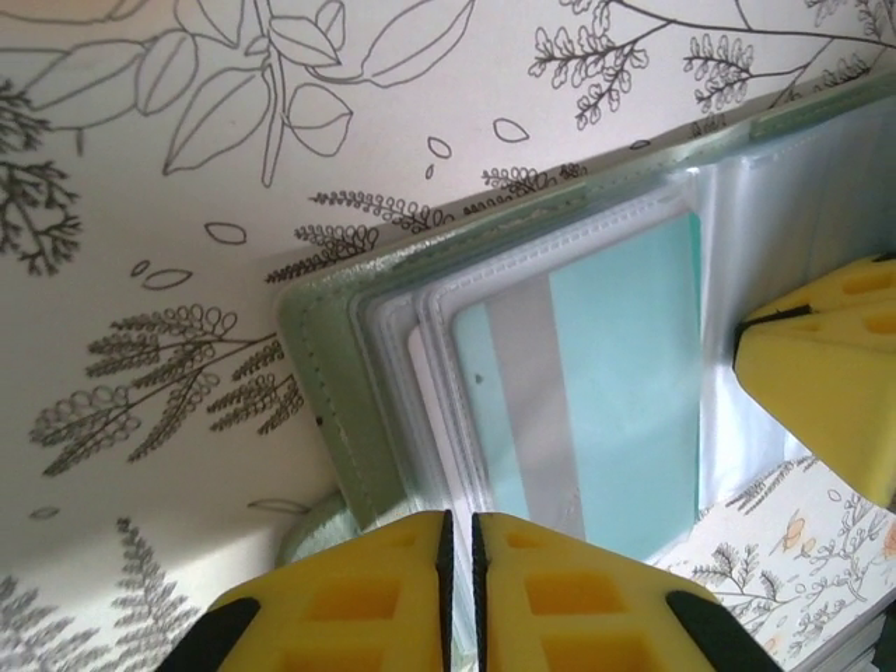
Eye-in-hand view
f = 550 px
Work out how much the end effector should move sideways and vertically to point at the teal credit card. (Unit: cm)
right 2.2 centimetres and up 2.3 centimetres
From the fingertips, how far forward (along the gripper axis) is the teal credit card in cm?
2.2 centimetres
